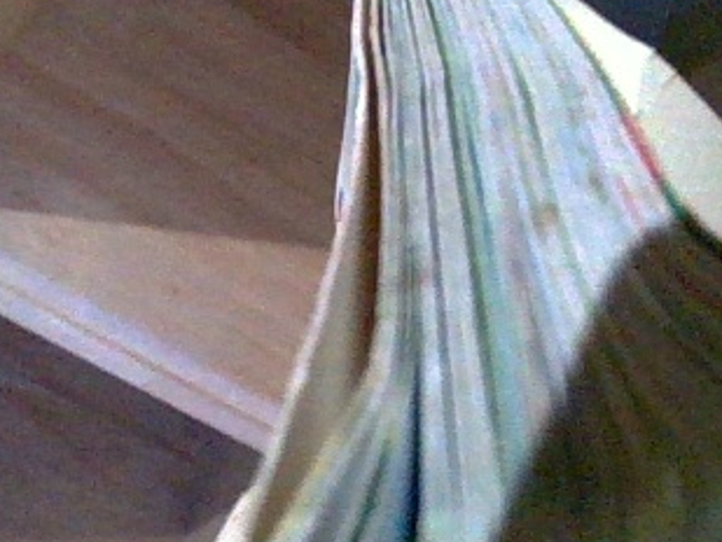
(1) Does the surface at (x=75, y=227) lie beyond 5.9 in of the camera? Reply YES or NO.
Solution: YES
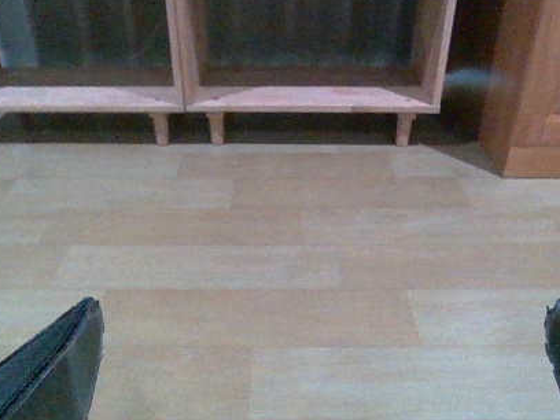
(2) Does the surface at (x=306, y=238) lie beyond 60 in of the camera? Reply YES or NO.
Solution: NO
